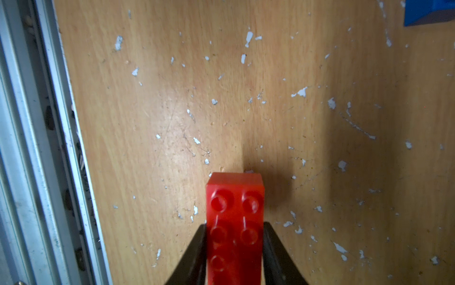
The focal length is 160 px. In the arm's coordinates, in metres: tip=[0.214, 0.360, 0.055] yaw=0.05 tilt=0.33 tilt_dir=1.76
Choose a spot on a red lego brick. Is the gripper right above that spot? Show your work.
Red lego brick: at (235, 222)
Going straight down, the gripper lands at: (231, 232)
Offset right in the image ≈ 0.002 m
Offset up in the image ≈ 0.014 m
Image right, in the arm's axes = (cos(yaw), sin(yaw)) = (cos(0.05), sin(0.05)) = (0.999, 0.050)
Image up, in the arm's axes = (-sin(yaw), cos(yaw)) = (-0.050, 0.999)
Move = offset right × image right + offset up × image up = 0.002 × (0.999, 0.050) + 0.014 × (-0.050, 0.999) = (0.001, 0.014) m
Goal = tip + move = (0.214, 0.360) + (0.001, 0.014) = (0.215, 0.374) m
Distance to move = √(0.001² + 0.014²) = 0.014 m
Lined up (within 0.02 m)? 0.014 < 0.02, so yes
